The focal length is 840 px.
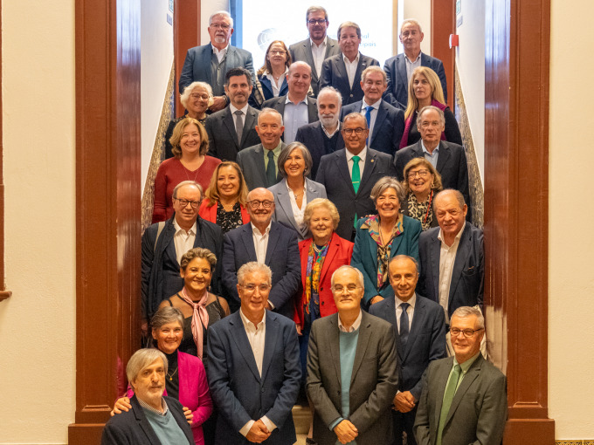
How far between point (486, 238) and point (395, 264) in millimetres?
559

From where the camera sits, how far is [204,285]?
15.0 ft

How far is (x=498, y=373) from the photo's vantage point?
4.24 metres

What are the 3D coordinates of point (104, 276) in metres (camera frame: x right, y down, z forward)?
(-0.99, 0.28, 4.32)

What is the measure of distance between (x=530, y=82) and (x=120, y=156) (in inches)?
85.0

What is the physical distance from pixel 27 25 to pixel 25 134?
0.55 metres

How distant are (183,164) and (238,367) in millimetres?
1746

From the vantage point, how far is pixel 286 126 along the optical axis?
20.3ft

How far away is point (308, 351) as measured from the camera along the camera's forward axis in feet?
14.4

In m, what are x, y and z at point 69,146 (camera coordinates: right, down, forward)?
(-1.17, -0.39, 4.32)

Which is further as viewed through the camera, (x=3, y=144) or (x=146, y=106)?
(x=146, y=106)

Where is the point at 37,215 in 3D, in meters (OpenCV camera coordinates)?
(-1.33, -0.03, 4.32)

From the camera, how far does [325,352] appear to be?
171 inches

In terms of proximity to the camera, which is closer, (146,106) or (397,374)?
(397,374)

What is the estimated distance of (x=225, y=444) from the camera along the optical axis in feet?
14.2

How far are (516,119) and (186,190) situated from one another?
1878 millimetres

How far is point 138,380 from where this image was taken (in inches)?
151

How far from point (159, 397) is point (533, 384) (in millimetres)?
1924

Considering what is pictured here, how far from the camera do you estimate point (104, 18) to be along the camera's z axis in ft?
14.1

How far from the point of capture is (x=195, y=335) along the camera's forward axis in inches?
178
